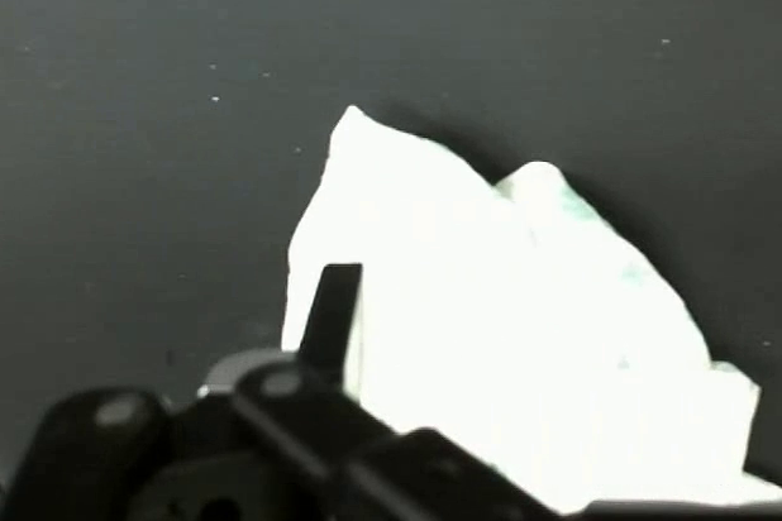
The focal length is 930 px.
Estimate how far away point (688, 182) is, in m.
0.302
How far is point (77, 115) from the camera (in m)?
0.404
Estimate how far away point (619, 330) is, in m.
0.314
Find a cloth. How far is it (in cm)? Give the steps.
Location: (527, 344)
Opposite edges: (305, 213), (748, 434)
Span in pixels = √((748 − 305)² + (434 − 213)²) = 495 px
Actual span ≈ 18.1 cm
Depth = focal length × actual span ÷ span in pixels = 930 × 18.1 ÷ 495 = 34.0 cm
